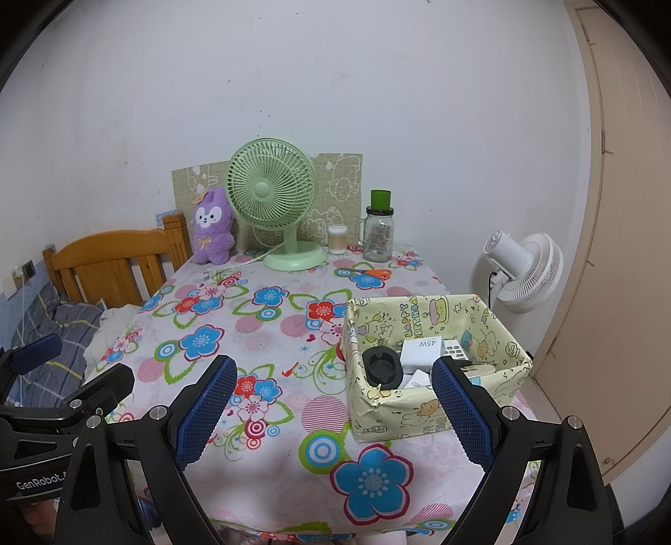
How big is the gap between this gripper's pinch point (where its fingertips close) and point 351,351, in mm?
131

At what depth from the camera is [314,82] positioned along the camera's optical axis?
0.558 metres

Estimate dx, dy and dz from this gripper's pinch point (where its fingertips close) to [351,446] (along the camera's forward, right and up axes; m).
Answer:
(0.118, 0.019, -0.140)

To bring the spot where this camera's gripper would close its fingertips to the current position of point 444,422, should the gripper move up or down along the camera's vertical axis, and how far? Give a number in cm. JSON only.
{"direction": "down", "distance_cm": 10.7}

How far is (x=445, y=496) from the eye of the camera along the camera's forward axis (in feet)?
0.587

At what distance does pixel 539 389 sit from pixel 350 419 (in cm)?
138.7

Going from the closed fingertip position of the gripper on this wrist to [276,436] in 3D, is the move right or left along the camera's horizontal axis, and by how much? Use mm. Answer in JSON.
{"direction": "left", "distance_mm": 67}

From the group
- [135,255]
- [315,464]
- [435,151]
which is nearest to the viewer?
[315,464]

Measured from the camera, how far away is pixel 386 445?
0.246 metres

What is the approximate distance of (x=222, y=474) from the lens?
0.205 metres

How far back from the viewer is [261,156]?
472 mm

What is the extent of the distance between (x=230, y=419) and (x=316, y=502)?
147 mm

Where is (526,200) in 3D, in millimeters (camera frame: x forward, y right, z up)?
(735, 732, 328)

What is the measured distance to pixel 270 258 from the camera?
670mm

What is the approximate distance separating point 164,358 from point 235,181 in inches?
15.51

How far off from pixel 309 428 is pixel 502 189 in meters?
0.921

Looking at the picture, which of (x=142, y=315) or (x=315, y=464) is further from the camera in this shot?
(x=142, y=315)

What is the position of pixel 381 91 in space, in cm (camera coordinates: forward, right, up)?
(57.7, 13.8, 56.4)

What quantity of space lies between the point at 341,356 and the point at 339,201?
507 mm

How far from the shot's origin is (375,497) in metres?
0.190

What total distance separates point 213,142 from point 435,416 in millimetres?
824

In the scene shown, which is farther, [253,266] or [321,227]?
[321,227]

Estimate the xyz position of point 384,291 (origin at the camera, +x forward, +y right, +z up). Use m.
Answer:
(0.545, 0.109, -0.009)

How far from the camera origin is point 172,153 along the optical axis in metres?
0.615

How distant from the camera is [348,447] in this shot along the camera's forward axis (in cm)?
24.6

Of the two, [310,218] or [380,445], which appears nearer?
[380,445]

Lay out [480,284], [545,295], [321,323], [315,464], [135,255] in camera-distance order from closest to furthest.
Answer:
[315,464] < [321,323] < [545,295] < [135,255] < [480,284]
